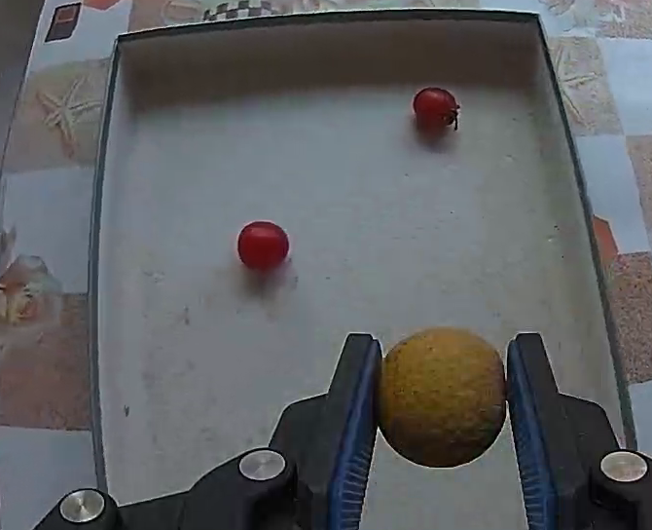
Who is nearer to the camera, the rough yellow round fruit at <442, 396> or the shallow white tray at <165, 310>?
the rough yellow round fruit
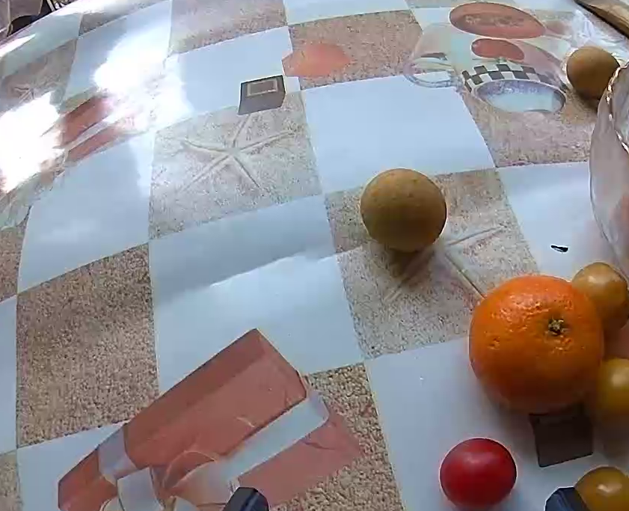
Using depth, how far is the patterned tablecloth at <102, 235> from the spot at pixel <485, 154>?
about 15.2 cm
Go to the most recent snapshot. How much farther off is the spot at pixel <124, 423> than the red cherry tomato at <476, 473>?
about 3.4 cm
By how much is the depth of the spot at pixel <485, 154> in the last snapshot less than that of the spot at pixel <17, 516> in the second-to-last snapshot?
7.5 cm
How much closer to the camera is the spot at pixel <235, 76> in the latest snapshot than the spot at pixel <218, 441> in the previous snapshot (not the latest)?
3.7 cm
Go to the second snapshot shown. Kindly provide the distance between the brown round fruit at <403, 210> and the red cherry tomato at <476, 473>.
about 7.8 cm
